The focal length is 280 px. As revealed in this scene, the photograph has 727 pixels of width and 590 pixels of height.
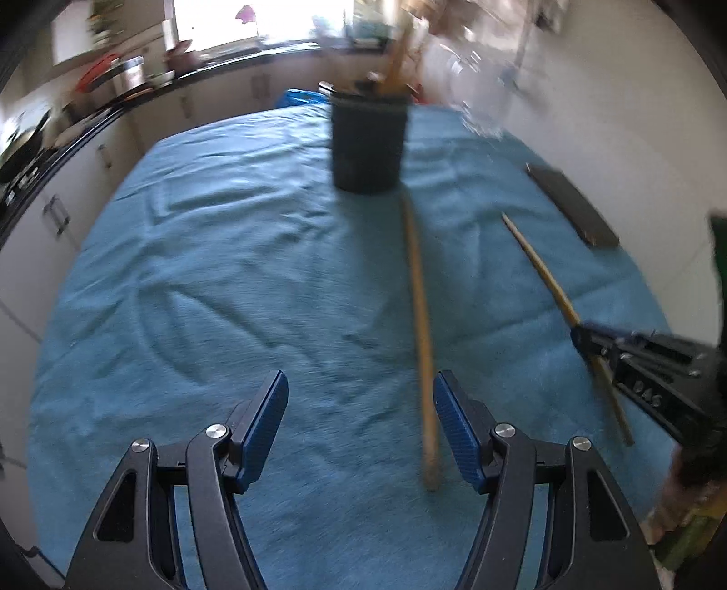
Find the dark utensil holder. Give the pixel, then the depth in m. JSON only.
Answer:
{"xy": [368, 140], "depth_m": 0.207}

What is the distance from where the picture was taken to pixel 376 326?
0.175 meters

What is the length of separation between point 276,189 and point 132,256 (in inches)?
6.45

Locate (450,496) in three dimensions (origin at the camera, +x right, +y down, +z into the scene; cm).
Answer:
(4.7, 10.2, 11.6)

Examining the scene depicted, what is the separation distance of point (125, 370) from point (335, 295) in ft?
0.547

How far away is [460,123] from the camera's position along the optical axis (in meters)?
0.417

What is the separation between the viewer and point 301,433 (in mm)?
136

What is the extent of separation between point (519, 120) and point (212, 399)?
31.65 inches

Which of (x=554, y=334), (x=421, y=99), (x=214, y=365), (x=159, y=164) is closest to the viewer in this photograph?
(x=214, y=365)

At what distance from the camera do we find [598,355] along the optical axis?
14.4cm

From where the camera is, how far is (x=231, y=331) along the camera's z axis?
0.168 metres

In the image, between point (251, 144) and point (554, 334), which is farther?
point (251, 144)

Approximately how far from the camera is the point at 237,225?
0.740 feet

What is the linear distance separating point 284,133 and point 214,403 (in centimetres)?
37.4

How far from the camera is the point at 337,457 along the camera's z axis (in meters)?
0.129

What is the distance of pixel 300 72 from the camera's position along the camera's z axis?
3.143 ft

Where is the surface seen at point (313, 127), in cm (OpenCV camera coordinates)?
(-7.3, -26.7, 36.0)

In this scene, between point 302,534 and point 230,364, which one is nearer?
point 302,534
